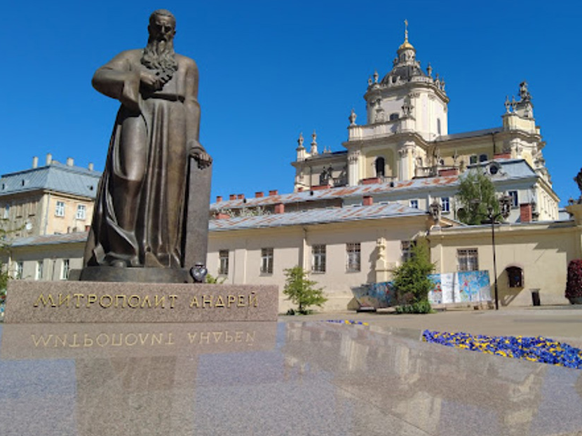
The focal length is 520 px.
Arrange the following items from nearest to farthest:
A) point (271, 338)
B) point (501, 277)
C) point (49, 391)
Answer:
point (49, 391) → point (271, 338) → point (501, 277)

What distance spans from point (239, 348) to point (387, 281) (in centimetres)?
2406

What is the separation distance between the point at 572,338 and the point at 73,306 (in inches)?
398

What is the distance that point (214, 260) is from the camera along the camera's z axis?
3435 cm

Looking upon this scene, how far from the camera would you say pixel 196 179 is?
6.93 metres

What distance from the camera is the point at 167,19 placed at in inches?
275

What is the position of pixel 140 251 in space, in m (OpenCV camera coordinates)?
(-1.80, 0.40, 6.60)

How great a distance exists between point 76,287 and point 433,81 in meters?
66.6

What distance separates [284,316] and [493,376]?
2121 cm

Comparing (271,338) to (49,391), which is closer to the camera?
(49,391)

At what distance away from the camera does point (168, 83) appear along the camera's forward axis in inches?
273

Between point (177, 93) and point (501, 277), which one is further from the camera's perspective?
point (501, 277)

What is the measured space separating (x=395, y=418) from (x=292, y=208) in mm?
48036

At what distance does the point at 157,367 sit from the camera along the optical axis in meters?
4.09

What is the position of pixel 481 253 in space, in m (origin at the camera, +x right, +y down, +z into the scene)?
(10.24, 1.91, 27.11)

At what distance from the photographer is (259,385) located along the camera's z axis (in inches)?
143

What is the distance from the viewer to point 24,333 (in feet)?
17.7

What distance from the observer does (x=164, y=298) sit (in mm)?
5953

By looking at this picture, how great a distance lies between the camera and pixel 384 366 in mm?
4615

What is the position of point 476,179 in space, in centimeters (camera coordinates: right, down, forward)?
(1590, -333, 4302)

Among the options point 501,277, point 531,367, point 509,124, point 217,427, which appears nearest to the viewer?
point 217,427

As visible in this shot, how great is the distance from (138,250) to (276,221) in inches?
1057

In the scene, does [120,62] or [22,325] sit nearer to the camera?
[22,325]
